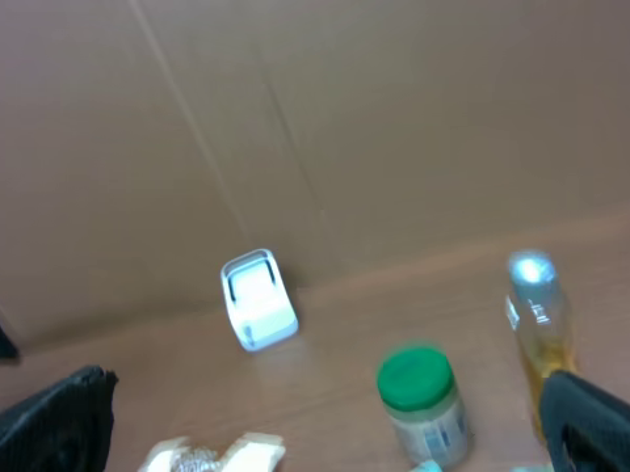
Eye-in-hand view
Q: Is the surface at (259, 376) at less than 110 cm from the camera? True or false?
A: True
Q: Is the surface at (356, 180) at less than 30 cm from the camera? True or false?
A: False
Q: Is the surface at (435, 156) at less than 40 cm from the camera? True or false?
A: False
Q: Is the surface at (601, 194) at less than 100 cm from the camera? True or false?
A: True
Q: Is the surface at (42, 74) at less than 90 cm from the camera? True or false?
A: True
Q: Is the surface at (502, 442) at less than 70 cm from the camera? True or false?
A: True
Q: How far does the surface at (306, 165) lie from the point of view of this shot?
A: Roughly 66.2 cm
